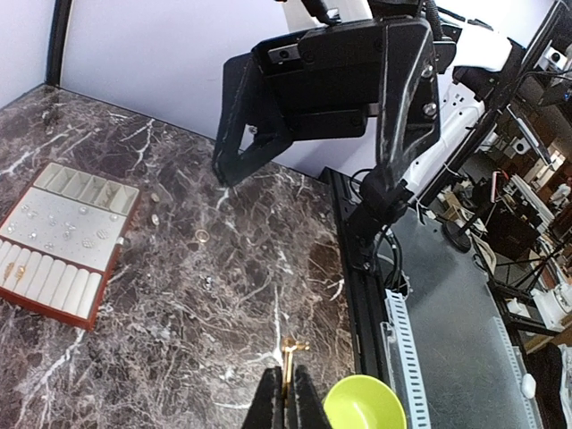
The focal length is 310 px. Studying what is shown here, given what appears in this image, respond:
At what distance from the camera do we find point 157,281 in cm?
34.1

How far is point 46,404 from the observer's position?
0.19 meters

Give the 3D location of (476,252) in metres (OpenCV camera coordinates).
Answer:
(0.611, 0.112, 0.808)

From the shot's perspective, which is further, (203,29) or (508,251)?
(508,251)

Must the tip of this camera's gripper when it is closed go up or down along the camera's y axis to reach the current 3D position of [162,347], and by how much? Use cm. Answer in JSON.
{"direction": "down", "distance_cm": 8.4}

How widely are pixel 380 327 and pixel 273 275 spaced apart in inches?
7.39

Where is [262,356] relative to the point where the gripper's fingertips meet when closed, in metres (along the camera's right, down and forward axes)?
(-0.021, 0.107, 0.237)

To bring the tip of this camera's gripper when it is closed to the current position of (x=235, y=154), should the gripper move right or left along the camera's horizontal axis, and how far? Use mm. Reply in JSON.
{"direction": "left", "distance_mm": 23}

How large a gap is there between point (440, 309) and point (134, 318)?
536 millimetres

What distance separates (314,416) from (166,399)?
25.7cm

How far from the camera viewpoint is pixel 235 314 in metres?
0.36

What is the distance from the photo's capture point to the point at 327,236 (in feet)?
1.78

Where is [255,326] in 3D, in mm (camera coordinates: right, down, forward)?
(-28, 134, 355)

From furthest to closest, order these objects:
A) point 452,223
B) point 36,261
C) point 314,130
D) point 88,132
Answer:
point 452,223 → point 88,132 → point 36,261 → point 314,130

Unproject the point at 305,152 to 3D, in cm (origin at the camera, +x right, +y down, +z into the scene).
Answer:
(6.4, -15.1, 72.0)

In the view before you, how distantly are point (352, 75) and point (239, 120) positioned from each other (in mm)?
68

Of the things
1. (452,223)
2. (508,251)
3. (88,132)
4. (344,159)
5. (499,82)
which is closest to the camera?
(499,82)

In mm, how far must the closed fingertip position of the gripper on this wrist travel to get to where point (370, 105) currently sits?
148

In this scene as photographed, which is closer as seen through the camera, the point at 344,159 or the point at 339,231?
the point at 339,231

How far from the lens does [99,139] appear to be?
0.47m

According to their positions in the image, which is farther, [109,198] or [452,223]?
[452,223]

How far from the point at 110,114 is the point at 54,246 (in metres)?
0.35

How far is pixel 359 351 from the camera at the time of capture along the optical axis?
0.40 metres

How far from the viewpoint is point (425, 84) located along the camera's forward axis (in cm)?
13.3

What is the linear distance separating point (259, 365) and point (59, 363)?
0.712 ft

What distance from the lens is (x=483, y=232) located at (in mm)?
2745

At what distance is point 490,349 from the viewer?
50.6cm
